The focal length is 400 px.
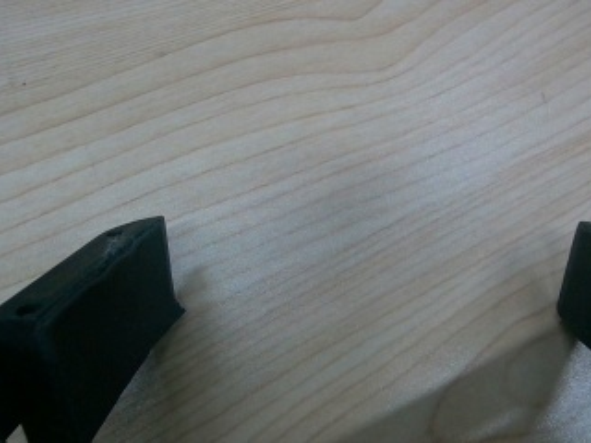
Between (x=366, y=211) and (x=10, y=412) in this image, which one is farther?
(x=366, y=211)

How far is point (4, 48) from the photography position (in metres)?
0.140

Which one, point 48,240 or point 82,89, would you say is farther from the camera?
point 82,89

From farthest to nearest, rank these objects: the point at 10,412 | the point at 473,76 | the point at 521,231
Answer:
1. the point at 473,76
2. the point at 521,231
3. the point at 10,412

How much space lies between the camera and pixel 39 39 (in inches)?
5.55

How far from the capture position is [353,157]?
0.371 feet

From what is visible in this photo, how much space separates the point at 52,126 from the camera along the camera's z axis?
0.410 ft

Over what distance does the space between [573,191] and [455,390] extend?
6.4 centimetres

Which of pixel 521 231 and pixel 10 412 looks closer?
pixel 10 412

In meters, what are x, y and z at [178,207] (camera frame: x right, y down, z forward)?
(-0.031, -0.004, 0.110)

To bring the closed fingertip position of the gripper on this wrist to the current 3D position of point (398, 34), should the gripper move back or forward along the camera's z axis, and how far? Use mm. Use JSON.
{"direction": "forward", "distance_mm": 20}

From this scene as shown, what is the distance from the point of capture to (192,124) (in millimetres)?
122

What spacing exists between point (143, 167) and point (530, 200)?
108 mm

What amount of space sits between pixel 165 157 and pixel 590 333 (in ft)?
0.366

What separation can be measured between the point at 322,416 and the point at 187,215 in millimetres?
60

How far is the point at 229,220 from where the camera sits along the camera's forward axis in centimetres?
10.8

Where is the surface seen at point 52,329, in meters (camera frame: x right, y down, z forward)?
(-0.033, 0.015, 0.058)

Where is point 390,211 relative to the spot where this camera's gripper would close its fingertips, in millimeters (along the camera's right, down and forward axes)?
(6, -10, -7)

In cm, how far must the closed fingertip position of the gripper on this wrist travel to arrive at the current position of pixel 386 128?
3.6

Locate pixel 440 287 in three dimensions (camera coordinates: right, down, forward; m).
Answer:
(0.036, 0.016, 0.096)

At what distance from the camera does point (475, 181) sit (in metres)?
0.107

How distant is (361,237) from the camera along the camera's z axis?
0.338ft

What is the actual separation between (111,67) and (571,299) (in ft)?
0.475

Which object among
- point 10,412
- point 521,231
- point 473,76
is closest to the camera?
point 10,412

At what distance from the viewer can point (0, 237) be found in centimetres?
11.0

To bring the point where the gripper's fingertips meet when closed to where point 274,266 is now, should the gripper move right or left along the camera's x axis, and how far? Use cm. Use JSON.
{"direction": "left", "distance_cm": 2.4}

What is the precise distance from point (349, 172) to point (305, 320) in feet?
0.139
